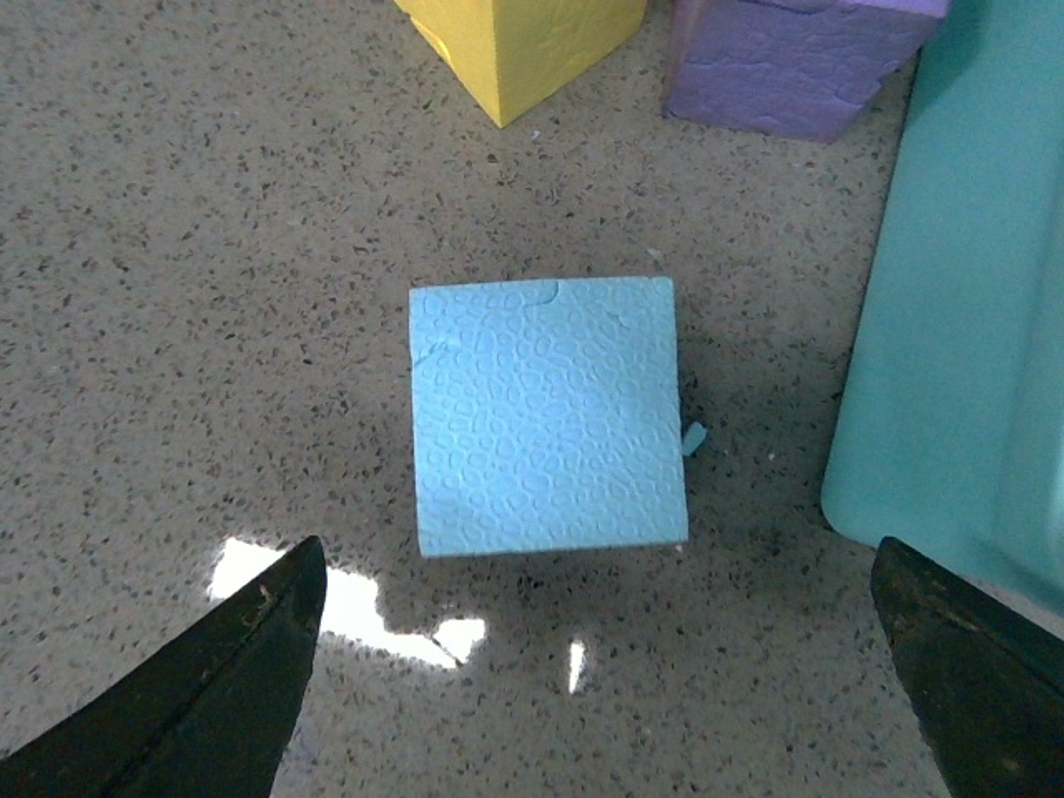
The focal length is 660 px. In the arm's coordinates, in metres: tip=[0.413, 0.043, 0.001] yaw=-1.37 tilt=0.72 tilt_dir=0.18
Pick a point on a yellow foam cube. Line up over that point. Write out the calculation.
Yellow foam cube: pixel (516, 50)
Going straight down, the gripper lands at: (567, 550)
Error right in the image ≈ -0.013 m
Error up in the image ≈ 0.129 m
Image right, in the arm's axes = (cos(yaw), sin(yaw)) = (cos(-1.37), sin(-1.37)) = (0.199, -0.980)
Image up, in the arm's axes = (-sin(yaw), cos(yaw)) = (0.980, 0.199)
Move = error right × image right + error up × image up = -0.013 × (0.199, -0.980) + 0.129 × (0.980, 0.199) = (0.124, 0.038) m
Goal = tip + move = (0.413, 0.043) + (0.124, 0.038) = (0.537, 0.081) m
Distance to move = √(0.124² + 0.038²) = 0.130 m
Lined up to begin with (within 0.02 m)? 0.130 ≥ 0.02, so no
